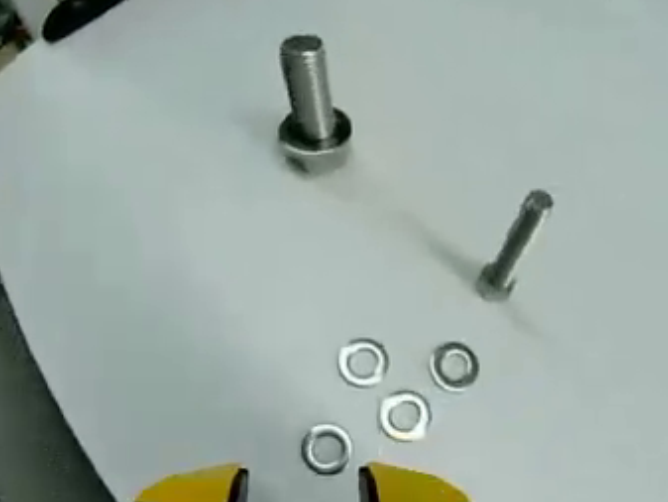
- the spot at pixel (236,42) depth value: 28.4 centimetres.
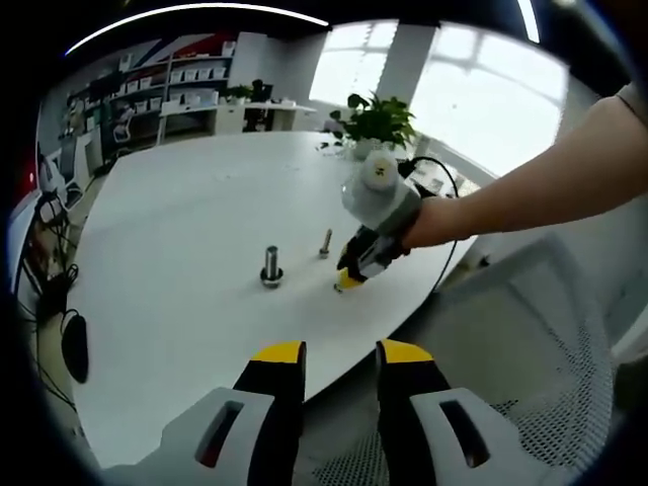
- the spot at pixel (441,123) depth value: 223.5 centimetres.
